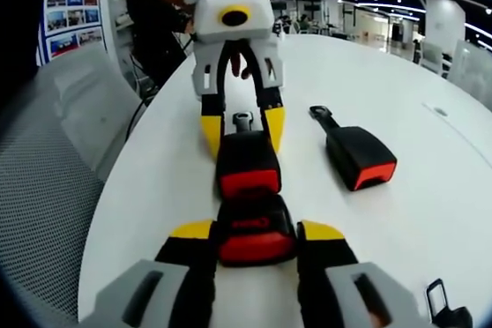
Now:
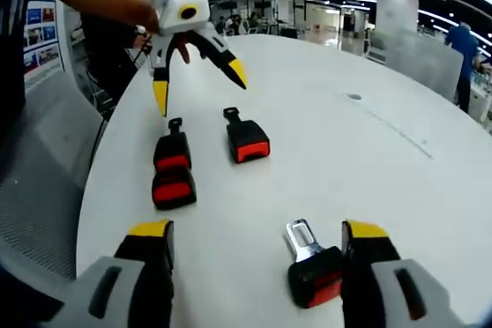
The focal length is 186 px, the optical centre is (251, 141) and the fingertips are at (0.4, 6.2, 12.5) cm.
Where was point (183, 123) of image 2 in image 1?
[254, 119]
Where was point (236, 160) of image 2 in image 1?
[351, 185]
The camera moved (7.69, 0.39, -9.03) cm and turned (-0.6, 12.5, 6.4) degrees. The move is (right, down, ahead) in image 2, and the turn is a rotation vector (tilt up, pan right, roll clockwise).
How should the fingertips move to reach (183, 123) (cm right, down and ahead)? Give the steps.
In image 1: (254, 119)
Lens distortion: too large to triangulate
Depth ~ 33.9 cm
Right of the camera ~ -12.9 cm
Down from the camera ~ -3.4 cm
Offset = (right, down, depth) - fingertips = (-12.9, -3.4, 33.9) - (0.4, 6.2, 12.5) = (-13.3, -9.6, 21.4) cm
Would the fingertips close on that exact spot? no
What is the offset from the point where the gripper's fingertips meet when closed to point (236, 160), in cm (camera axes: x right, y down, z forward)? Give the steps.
In image 1: (351, 185)
Lens distortion: too large to triangulate
Depth ~ 24.6 cm
Right of the camera = (x - centre x) * depth / focal length = (236 - 251) * 24.6 / 186 = -2.0 cm
Down from the camera = (y - centre y) * depth / focal length = (160 - 141) * 24.6 / 186 = 2.5 cm
Offset = (right, down, depth) - fingertips = (-2.0, 2.5, 24.6) - (0.4, 6.2, 12.5) = (-2.4, -3.7, 12.1) cm
Would the fingertips close on that exact spot? no
